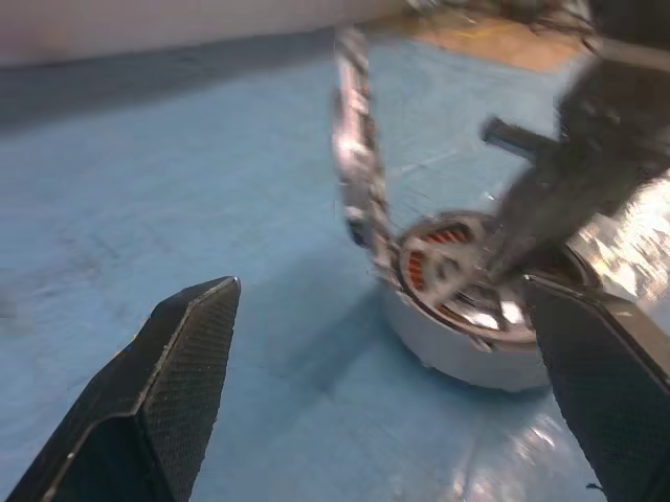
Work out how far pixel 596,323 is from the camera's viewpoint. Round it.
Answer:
7 cm.
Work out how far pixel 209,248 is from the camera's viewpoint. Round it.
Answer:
24 cm.
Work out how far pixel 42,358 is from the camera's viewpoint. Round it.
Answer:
18 cm.
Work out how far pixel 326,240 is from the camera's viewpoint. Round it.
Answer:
25 cm.
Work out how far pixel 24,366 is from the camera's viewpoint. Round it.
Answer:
17 cm.
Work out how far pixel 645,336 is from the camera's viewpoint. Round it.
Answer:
7 cm.
